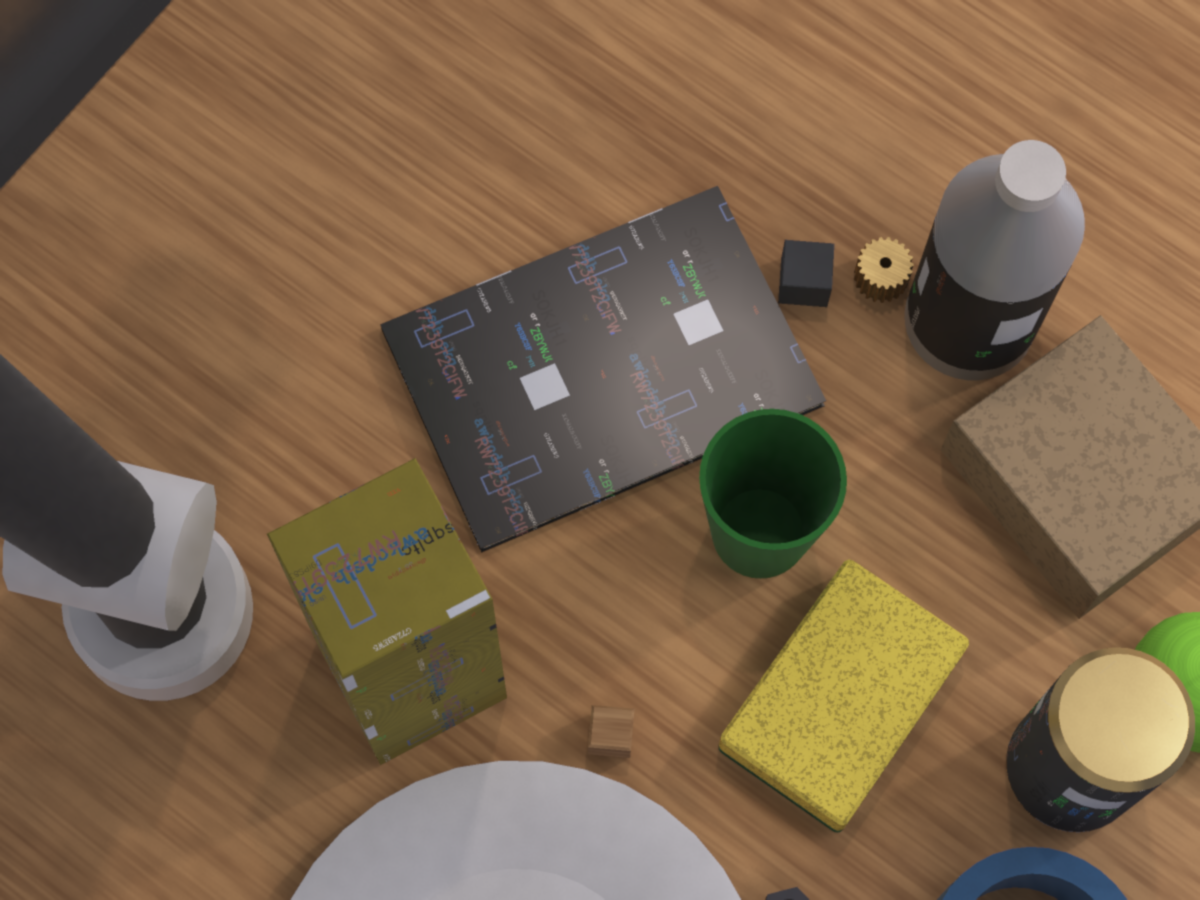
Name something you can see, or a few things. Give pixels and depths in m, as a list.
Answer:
- gear [883, 270]: 1.245 m
- box [395, 609]: 1.003 m

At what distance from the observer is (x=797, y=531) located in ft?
3.996

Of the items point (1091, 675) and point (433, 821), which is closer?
point (1091, 675)

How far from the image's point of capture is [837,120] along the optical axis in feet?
4.246

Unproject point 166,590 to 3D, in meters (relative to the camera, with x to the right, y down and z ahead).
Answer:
(-0.189, 0.061, 1.039)

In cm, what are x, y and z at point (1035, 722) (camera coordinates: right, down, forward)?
(20.2, 12.6, 110.5)

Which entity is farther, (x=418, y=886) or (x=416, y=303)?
(x=416, y=303)

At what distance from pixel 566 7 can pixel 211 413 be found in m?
0.299

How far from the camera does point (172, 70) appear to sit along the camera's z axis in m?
1.301

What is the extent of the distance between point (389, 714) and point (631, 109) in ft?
1.255

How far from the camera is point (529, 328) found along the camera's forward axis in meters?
1.246

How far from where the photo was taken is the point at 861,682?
3.840 ft

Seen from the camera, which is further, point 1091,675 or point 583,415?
point 583,415

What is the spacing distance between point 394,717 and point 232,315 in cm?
26.5

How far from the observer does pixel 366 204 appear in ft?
4.190

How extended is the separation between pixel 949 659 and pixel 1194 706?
0.390 feet

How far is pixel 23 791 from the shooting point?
117.9 centimetres

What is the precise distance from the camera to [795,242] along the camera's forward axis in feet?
4.080
